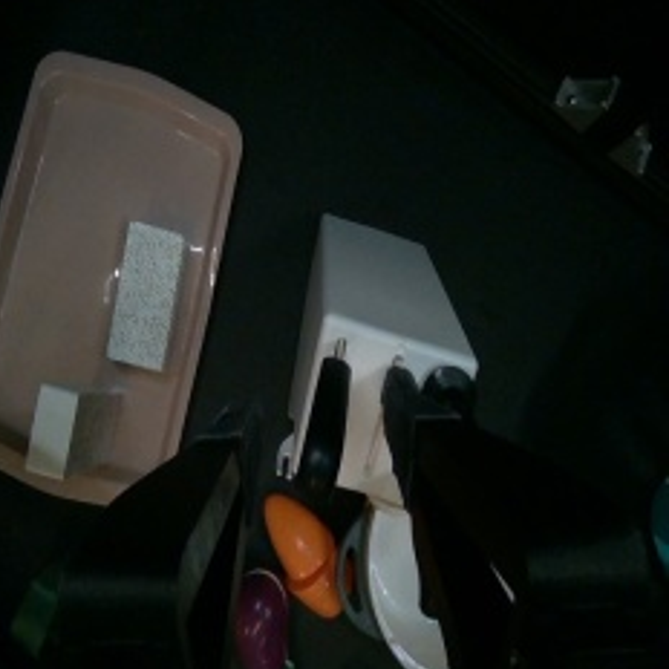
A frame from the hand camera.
[request] How wide is the orange toy @ (292, 534) from the gripper's point of view, in meters?
[reply] 0.036 m.
[request] Of the two, the white box @ (370, 315) and the orange toy @ (292, 534), which is closest to the camera?
[reply] The white box.
